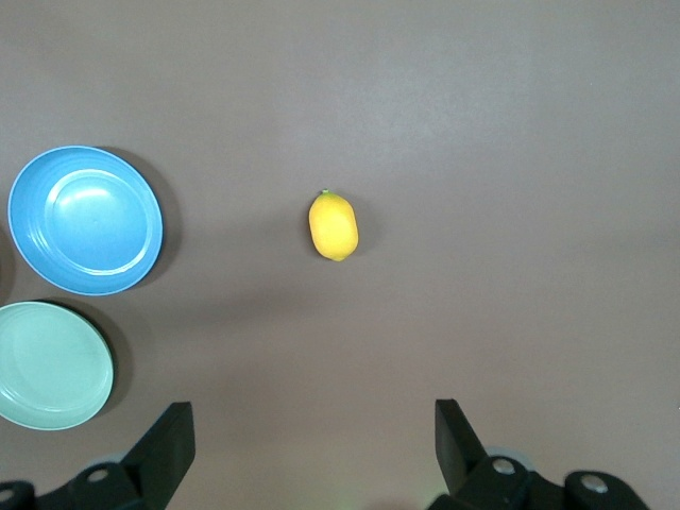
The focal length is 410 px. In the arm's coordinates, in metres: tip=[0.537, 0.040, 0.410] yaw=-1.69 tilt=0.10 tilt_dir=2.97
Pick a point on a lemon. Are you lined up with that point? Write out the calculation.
Lemon: at (334, 228)
Spot straight below the gripper: (332, 244)
Gap right in the image ≈ 0.003 m
Gap up in the image ≈ 0.019 m
Image right, in the arm's axes = (cos(yaw), sin(yaw)) = (cos(-1.69), sin(-1.69)) = (-0.119, -0.993)
Image up, in the arm's axes = (-sin(yaw), cos(yaw)) = (0.993, -0.119)
Move = gap right * image right + gap up * image up = 0.003 * (-0.119, -0.993) + 0.019 * (0.993, -0.119) = (0.019, -0.005) m
Goal = tip + move = (0.537, 0.040) + (0.019, -0.005) = (0.556, 0.035) m
Distance to move = sqrt(0.019^2 + (-0.005)^2) = 0.01965 m
Lined up (within 0.02 m)? 0.01965 < 0.02, so yes
